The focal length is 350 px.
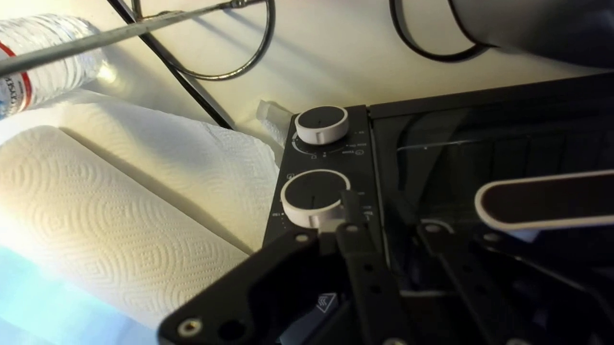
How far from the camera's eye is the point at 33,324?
41.0cm

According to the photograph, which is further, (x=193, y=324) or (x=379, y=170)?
(x=379, y=170)

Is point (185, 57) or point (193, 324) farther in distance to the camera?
point (185, 57)

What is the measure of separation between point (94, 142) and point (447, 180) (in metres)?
0.350

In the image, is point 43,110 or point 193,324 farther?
point 43,110

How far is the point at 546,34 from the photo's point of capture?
0.166m

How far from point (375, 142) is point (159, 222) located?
9.08 inches

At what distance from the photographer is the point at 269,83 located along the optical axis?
13.05 inches

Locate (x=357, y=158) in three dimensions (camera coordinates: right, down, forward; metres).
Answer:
(0.035, -0.012, 0.249)

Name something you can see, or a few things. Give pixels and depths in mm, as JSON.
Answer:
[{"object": "top dial", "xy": [314, 191], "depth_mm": 205}, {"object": "paper towel roll", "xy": [111, 216], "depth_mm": 340}]

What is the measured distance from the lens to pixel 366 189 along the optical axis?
22.2 cm

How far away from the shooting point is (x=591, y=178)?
5.77 inches

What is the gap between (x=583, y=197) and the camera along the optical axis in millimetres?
143

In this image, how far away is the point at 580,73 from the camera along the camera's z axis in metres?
0.295

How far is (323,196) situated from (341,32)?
17.0cm

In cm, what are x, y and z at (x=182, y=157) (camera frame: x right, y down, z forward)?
(-13.2, -1.8, 36.7)

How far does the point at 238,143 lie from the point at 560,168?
0.861 feet

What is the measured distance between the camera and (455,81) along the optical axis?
31.2cm
